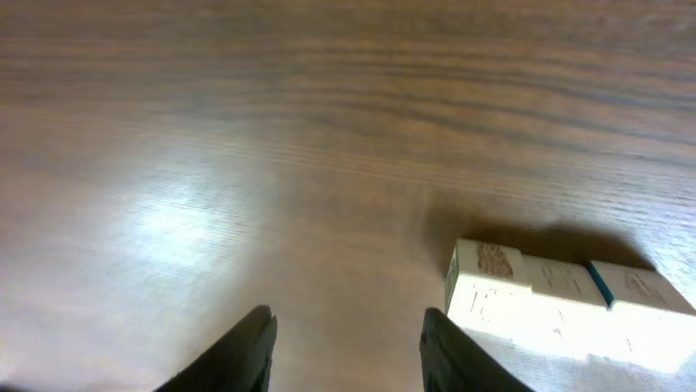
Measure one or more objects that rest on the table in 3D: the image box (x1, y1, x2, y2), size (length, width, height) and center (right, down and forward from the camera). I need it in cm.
- white block: [522, 256, 616, 357]; [3.0, 3.0, 3.1]; [9.5, 4.7, 16.0] cm

